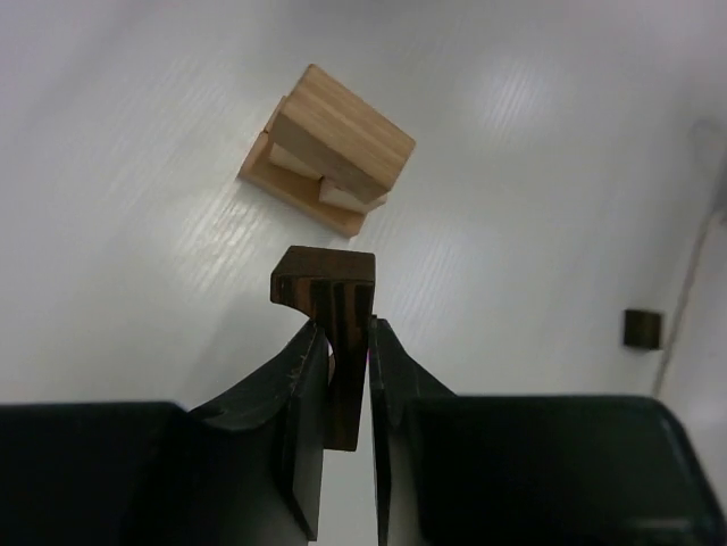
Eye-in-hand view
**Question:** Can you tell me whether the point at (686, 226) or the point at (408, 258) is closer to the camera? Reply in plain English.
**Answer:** The point at (408, 258) is closer.

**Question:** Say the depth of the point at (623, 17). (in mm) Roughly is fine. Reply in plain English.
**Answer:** The camera is 365 millimetres from the point at (623, 17).

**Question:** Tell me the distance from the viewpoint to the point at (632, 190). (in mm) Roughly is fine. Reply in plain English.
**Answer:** I'd say 354 millimetres.

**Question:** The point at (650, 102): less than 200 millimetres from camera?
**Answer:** no

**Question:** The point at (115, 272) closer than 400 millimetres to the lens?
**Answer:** yes

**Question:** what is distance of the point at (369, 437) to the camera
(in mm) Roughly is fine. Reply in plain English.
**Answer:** About 264 millimetres.

